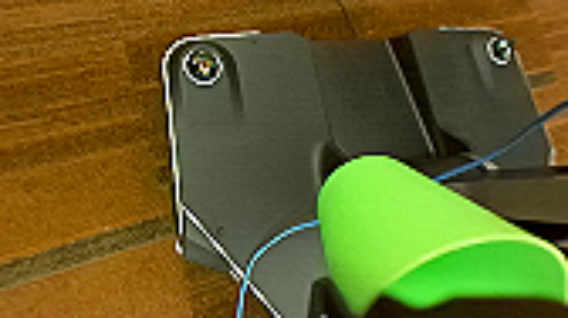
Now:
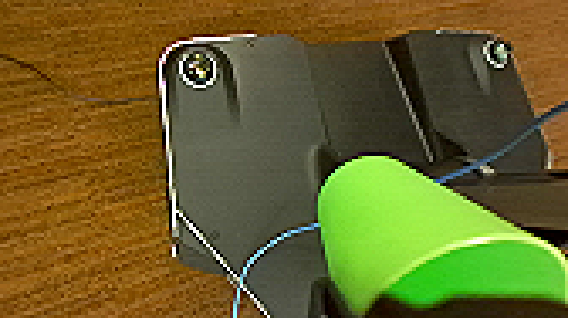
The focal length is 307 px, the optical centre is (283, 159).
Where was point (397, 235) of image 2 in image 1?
on the gripper
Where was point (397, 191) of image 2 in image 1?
on the gripper
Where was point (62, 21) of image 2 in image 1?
out of view
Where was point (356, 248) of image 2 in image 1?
on the gripper
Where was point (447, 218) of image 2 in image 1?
on the gripper
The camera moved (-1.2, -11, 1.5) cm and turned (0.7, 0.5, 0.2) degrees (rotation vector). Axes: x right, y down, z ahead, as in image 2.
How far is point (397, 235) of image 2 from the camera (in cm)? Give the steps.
Same point in image 1: it moves with the camera, so can't triangulate
Depth: about 10.9 cm
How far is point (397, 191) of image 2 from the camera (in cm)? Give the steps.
Same point in image 1: it moves with the camera, so can't triangulate
Depth: about 13.8 cm
